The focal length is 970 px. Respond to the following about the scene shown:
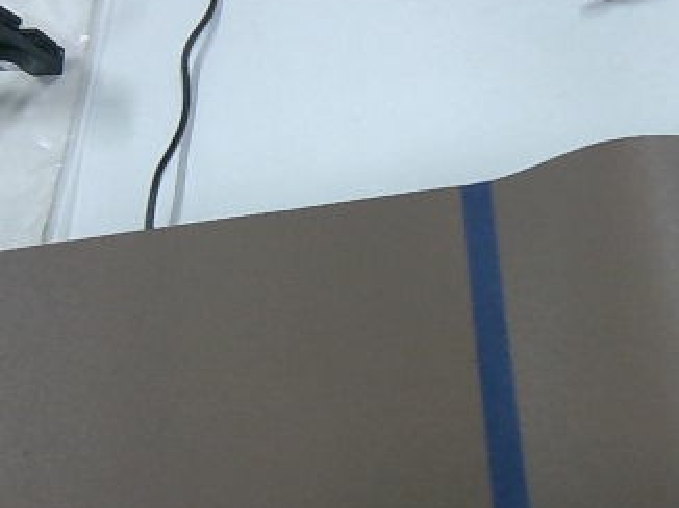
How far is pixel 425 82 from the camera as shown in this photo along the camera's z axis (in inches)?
18.70

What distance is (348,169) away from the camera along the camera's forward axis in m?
0.457

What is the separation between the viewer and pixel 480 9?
0.492 meters

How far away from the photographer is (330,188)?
45.3cm

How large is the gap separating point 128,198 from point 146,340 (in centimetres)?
18.0

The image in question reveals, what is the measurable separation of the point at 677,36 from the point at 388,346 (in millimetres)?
260

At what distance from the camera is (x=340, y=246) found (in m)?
0.309

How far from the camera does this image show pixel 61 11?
56.1 centimetres

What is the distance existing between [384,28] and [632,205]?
243 mm

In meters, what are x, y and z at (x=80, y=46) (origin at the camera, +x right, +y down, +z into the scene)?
(-0.137, -0.111, 0.543)

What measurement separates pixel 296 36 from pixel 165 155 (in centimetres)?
9.4

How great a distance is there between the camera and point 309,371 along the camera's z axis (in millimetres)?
290

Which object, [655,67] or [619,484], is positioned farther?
[655,67]

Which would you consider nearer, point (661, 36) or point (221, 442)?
point (221, 442)

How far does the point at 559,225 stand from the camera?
0.293 m

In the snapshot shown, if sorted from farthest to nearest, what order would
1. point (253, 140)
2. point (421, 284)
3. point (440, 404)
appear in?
1. point (253, 140)
2. point (421, 284)
3. point (440, 404)

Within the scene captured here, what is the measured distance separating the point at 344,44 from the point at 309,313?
23.8 centimetres

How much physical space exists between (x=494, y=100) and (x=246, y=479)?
248 mm

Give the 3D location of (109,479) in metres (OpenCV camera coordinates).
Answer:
(-0.065, 0.065, 0.288)

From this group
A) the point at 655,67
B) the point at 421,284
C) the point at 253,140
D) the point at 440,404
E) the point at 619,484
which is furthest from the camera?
the point at 253,140

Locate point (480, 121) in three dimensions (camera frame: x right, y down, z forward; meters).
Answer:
(0.066, -0.063, 0.454)

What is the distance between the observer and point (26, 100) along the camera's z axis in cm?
52.8

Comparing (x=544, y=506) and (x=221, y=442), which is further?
(x=221, y=442)
